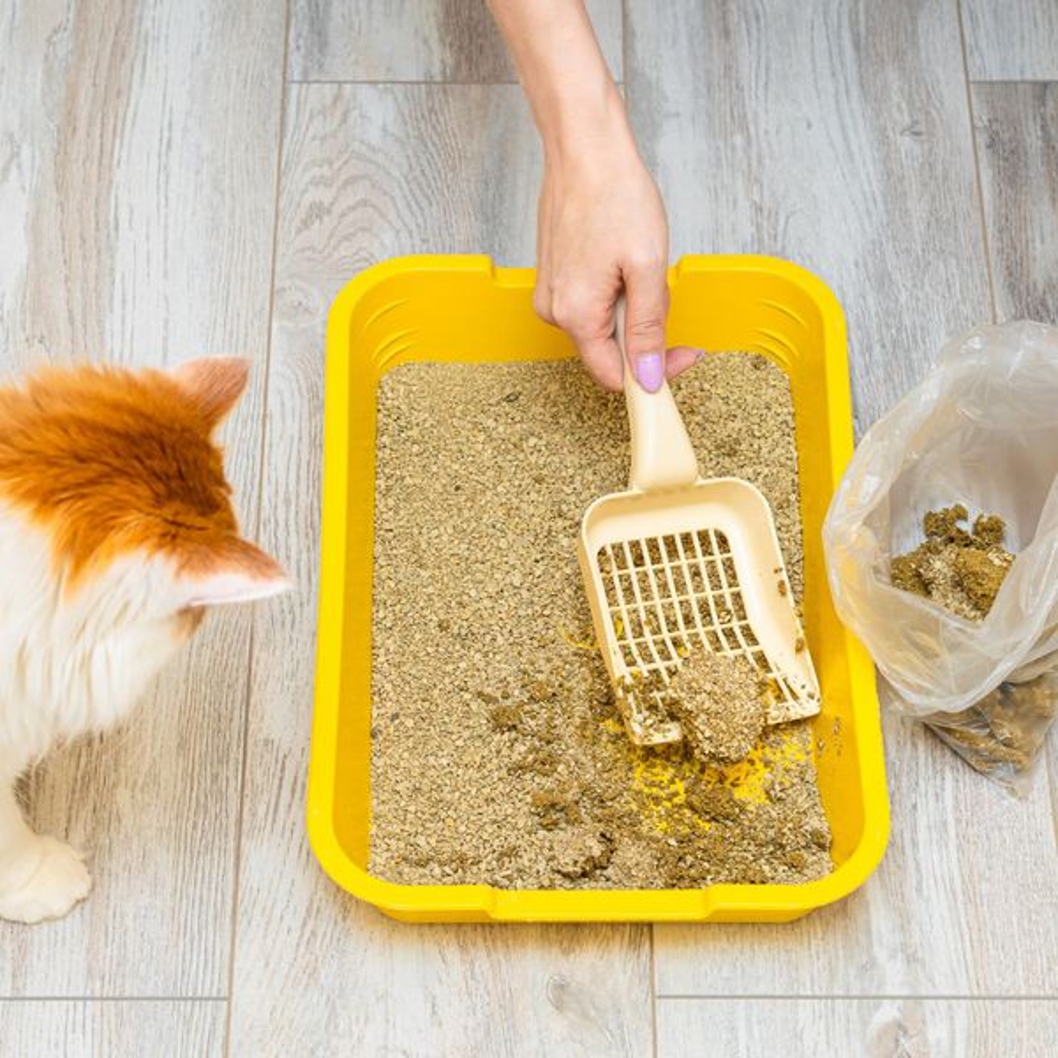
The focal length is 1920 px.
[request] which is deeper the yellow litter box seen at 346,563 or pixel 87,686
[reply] the yellow litter box seen at 346,563
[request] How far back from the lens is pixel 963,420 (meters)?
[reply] 1.085 m
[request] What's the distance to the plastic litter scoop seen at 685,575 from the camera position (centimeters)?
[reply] 106.9 cm
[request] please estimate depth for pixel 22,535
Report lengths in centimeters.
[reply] 79.2 cm
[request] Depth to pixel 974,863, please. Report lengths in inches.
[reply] 42.1 in
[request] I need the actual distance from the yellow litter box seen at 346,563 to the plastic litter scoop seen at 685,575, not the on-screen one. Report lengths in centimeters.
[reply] 18.9 cm
